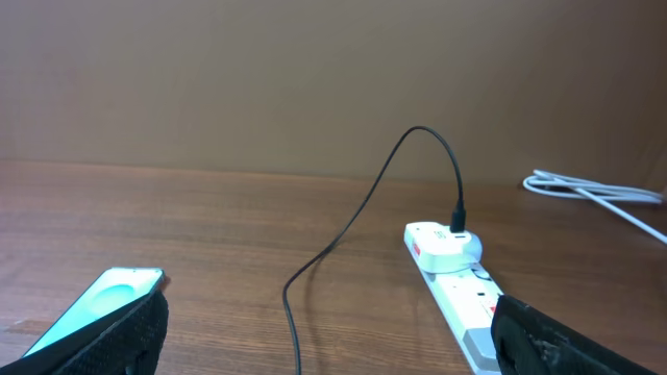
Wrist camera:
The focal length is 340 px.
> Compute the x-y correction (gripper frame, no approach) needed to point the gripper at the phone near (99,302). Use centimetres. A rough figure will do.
Left by 23 cm; down by 17 cm.
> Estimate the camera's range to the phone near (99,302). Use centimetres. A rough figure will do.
Approximately 33 cm.
